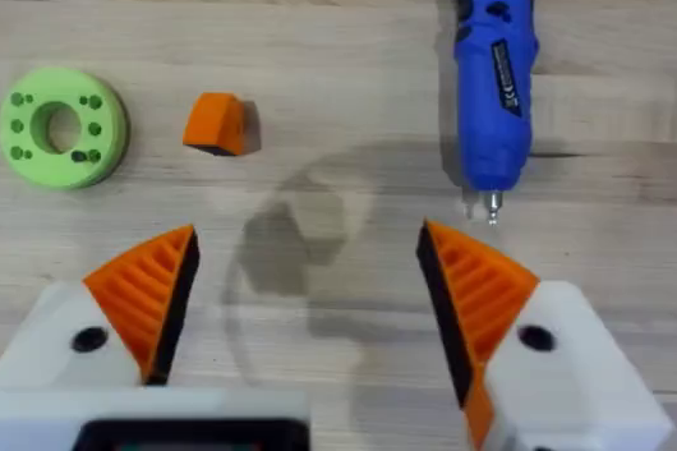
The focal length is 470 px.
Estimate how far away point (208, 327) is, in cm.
36.0
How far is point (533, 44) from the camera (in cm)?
30.8
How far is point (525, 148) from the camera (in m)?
0.31
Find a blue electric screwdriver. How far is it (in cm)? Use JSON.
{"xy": [497, 44], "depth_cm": 30.1}
